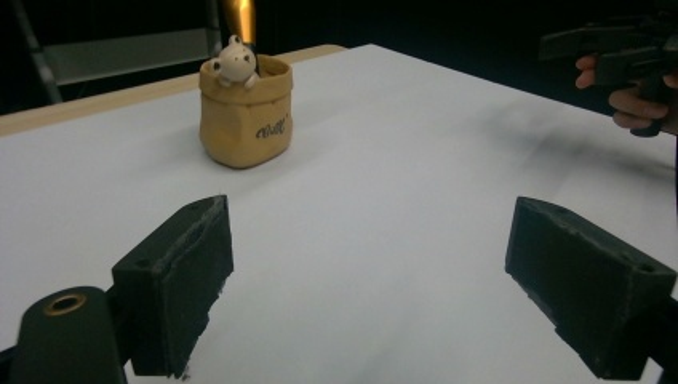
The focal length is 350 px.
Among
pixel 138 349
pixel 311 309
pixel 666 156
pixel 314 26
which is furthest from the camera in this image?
pixel 314 26

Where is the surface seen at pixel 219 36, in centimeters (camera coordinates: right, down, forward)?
(-59.9, -78.5, 173.5)

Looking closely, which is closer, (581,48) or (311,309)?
(311,309)

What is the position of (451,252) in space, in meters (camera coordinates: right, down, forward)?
(0.082, 0.044, 0.254)

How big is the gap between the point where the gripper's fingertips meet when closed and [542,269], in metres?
0.051

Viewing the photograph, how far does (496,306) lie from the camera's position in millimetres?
220

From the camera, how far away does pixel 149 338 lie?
64 mm

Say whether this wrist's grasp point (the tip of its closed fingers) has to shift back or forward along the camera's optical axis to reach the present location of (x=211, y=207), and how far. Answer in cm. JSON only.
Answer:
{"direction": "back", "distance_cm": 2.8}

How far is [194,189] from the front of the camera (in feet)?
0.914

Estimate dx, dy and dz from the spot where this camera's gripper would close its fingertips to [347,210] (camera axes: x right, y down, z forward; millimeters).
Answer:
(-3, 7, 166)

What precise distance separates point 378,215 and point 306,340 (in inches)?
4.71

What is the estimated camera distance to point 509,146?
396 millimetres

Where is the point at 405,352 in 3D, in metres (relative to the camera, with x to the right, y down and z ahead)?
(0.036, 0.088, 0.189)

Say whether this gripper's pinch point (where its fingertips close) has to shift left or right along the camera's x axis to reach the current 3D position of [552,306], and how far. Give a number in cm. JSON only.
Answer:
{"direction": "right", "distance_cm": 4.0}

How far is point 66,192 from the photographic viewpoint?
0.260 m

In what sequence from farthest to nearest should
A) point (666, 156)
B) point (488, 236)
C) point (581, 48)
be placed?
1. point (666, 156)
2. point (581, 48)
3. point (488, 236)

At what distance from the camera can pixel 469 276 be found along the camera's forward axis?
9.38 inches

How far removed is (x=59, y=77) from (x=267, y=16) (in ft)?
4.321

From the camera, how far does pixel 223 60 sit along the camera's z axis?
247 mm

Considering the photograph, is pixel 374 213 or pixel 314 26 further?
pixel 314 26

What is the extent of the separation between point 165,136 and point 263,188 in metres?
0.127

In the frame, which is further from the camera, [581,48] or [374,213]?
[581,48]

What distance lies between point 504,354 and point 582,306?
0.146 meters

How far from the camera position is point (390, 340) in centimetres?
19.4

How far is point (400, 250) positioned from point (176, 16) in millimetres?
2031

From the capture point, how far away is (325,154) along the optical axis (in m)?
0.342

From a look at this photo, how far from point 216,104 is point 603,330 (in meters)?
0.273
